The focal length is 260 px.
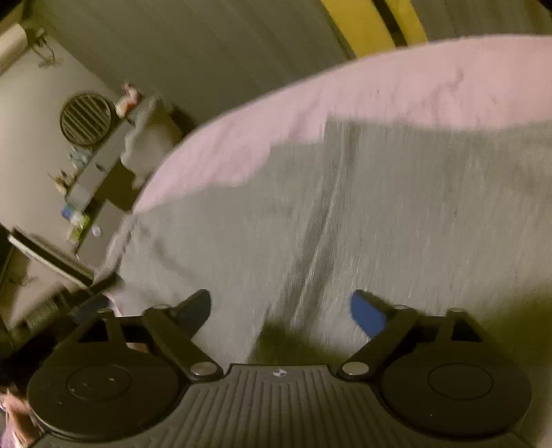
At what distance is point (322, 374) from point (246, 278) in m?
0.212

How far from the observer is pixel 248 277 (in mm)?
262

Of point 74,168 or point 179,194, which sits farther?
point 74,168

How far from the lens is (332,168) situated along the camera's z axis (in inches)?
9.17

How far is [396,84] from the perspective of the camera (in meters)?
0.287

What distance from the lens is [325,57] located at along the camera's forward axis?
3.071ft

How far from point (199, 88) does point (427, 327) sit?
1631mm

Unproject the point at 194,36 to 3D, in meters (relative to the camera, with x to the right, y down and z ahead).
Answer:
(-0.450, -1.025, 0.983)

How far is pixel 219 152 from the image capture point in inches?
19.24

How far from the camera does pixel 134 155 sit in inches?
53.09

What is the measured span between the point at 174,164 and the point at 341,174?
54.6 cm

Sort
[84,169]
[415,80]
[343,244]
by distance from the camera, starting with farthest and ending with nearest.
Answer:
[84,169], [415,80], [343,244]

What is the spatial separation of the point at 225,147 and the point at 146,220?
227 millimetres

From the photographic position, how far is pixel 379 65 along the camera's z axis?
0.328 meters

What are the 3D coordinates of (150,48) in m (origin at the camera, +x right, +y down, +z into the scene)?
(-0.779, -1.101, 1.085)

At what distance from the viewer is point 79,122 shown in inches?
51.60

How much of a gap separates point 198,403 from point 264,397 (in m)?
0.015

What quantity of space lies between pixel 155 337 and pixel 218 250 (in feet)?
0.812

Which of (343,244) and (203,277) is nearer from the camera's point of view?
(343,244)

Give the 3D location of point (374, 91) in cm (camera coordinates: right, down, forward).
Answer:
(13.2, -19.8, 30.3)

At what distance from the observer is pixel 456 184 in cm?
16.3

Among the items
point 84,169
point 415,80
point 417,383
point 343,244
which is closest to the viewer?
point 417,383

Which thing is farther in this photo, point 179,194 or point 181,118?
point 181,118
